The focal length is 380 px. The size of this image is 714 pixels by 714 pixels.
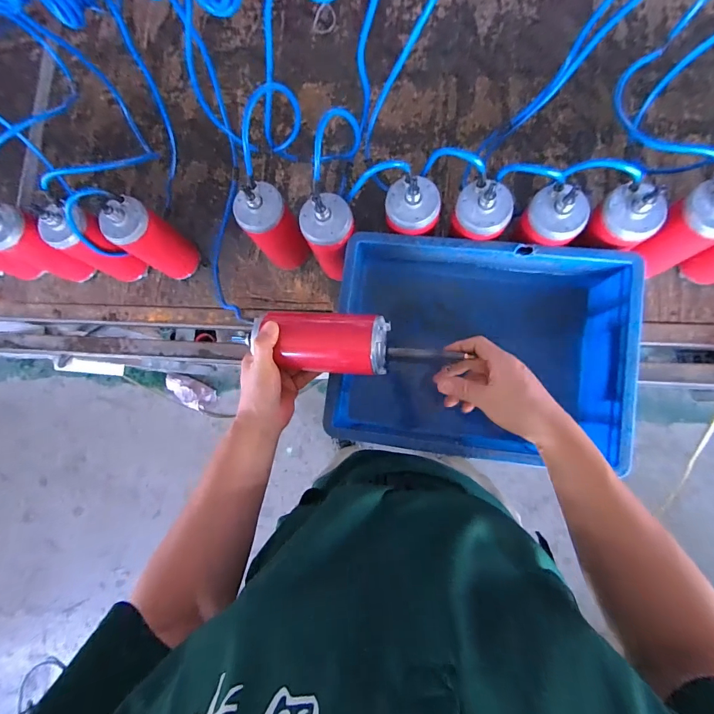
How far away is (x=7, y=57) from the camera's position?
30.95 inches

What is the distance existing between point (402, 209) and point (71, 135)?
0.740m

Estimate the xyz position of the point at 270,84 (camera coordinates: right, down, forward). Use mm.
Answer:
(-114, -361, 503)

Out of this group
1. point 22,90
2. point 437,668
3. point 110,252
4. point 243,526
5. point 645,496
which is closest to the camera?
point 437,668

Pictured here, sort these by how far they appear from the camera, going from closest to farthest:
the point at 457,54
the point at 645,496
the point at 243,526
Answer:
the point at 243,526
the point at 457,54
the point at 645,496

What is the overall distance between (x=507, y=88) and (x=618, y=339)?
1.719ft

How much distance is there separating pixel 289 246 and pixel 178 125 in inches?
14.77

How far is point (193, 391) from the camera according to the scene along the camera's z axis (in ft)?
4.898

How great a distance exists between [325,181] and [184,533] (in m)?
0.619

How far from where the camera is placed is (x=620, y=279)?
1.714 feet

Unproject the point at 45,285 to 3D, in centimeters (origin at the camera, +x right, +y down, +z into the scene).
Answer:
(-62.8, -14.5, 76.3)

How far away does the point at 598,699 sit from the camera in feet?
0.649

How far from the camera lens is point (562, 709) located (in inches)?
7.48

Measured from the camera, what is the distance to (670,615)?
0.330 m

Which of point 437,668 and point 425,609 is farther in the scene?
point 425,609

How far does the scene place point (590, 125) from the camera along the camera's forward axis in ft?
2.228

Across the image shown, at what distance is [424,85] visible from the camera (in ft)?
2.341

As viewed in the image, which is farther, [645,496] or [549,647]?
[645,496]

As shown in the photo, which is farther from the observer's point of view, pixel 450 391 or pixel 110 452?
pixel 110 452

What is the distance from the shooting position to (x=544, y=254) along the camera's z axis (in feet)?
1.713

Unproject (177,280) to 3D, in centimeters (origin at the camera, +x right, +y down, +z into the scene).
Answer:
(-34.4, -14.5, 72.4)

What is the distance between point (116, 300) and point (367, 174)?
54.7 cm

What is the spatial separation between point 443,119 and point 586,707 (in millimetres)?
808
